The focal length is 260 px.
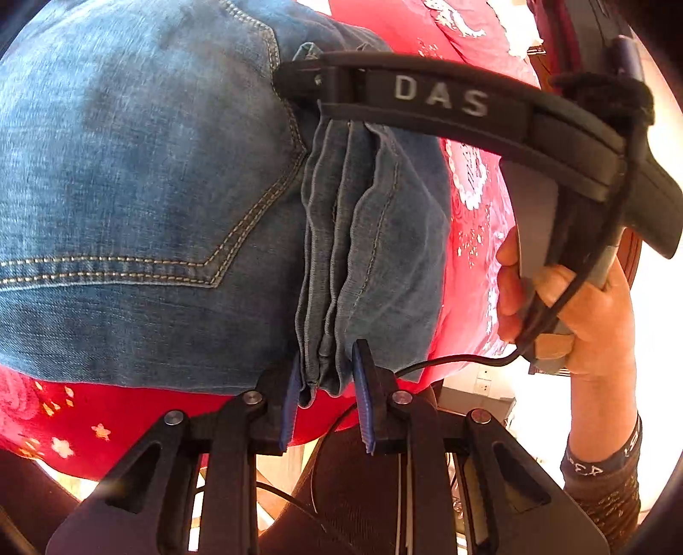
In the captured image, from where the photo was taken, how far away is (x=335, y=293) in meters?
0.107

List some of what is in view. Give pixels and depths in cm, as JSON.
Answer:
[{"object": "jeans", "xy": [141, 179], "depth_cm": 6.7}]

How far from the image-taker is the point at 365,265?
0.368 ft

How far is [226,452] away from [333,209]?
9.4 centimetres

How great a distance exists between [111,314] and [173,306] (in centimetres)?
2.4

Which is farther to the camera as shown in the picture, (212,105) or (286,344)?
(286,344)

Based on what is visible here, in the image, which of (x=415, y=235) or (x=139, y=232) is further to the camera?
(x=415, y=235)

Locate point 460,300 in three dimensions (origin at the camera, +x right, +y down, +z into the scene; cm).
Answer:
(13.7, 2.2, 24.8)

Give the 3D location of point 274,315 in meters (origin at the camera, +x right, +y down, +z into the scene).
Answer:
(-0.022, 0.015, 0.106)

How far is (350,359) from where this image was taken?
4.53 inches

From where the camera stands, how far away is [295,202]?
0.348ft

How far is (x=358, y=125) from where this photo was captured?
100mm

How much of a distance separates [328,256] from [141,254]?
0.072 m

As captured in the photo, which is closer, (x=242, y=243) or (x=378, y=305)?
(x=242, y=243)

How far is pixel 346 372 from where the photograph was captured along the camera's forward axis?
11.4 centimetres

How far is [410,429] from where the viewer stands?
6.2 cm

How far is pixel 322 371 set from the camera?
110 millimetres

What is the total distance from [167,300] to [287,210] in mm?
58
